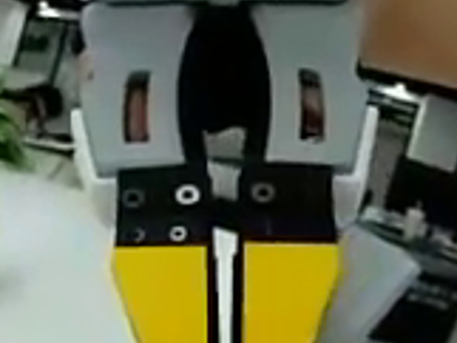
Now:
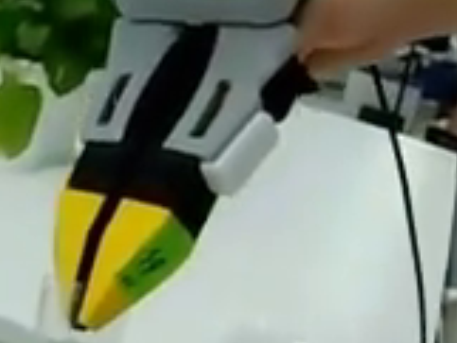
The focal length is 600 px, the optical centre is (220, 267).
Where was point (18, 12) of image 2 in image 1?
out of view
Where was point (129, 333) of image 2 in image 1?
out of view
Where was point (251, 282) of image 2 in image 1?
out of view
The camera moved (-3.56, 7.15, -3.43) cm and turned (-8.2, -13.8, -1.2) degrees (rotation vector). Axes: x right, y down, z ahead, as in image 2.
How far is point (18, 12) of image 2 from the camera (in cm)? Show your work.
In image 1: out of view, so can't triangulate
Estimated depth: about 62.6 cm
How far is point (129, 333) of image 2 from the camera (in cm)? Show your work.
In image 1: out of view, so can't triangulate
Estimated depth: about 41.8 cm
